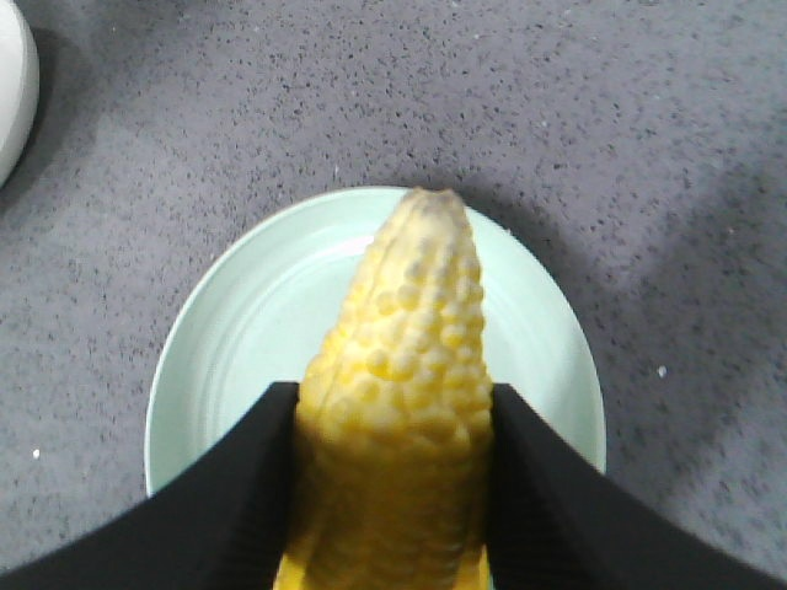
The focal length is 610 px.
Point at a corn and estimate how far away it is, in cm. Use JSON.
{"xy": [395, 427], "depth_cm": 9.4}
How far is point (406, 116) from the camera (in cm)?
30.9
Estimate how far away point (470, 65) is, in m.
0.305
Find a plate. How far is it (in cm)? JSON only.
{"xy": [255, 320], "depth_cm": 29.4}
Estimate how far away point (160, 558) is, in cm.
6.3
